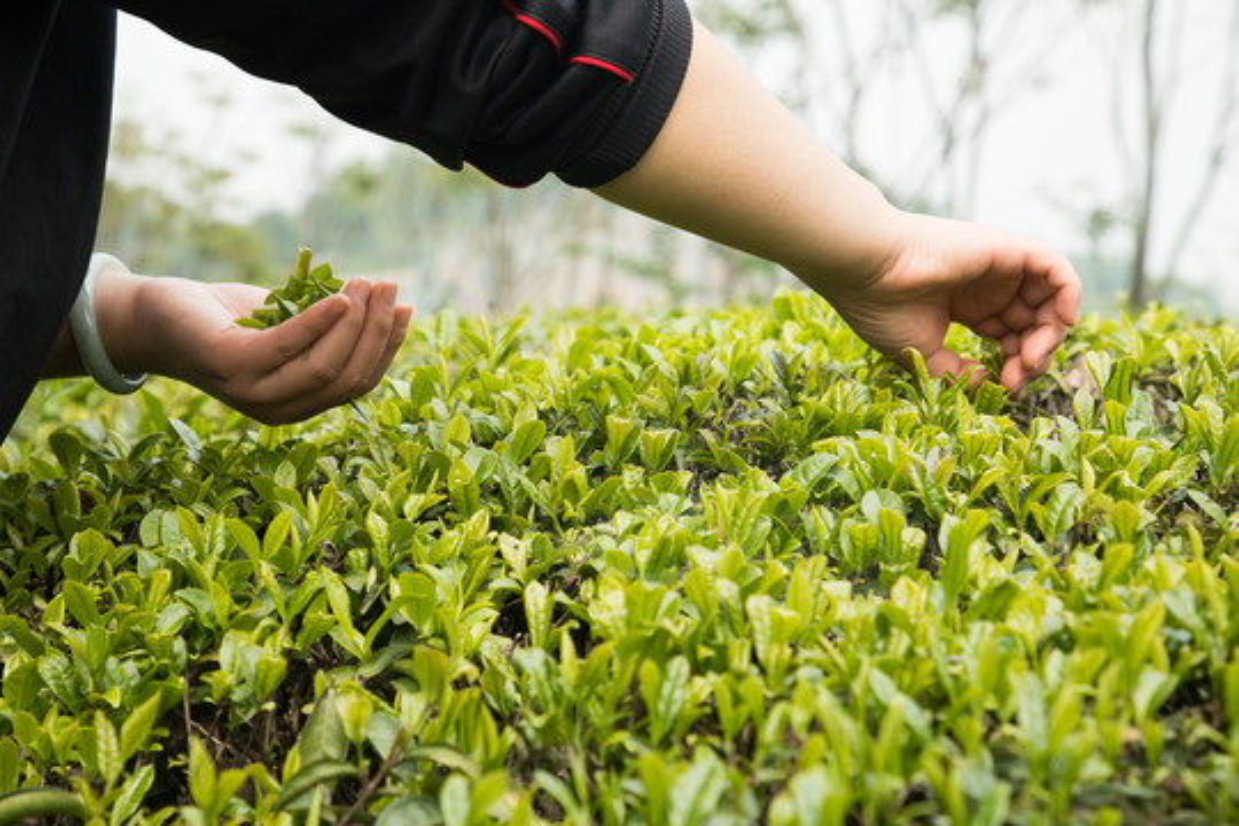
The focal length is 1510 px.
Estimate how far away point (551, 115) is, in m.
0.620
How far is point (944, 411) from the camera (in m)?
0.714
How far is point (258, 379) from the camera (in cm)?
69.3
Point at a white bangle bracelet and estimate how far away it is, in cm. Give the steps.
Location: (92, 336)
Opposite edges: (90, 258), (111, 391)
Apparent span = sqrt((111 - 90)^2 + (391 - 258)^2) = 135 px
True span ≈ 6.8 cm
Distance from the camera = focal length * true span / apparent span = 1510 * 6.8 / 135 = 76.1 cm
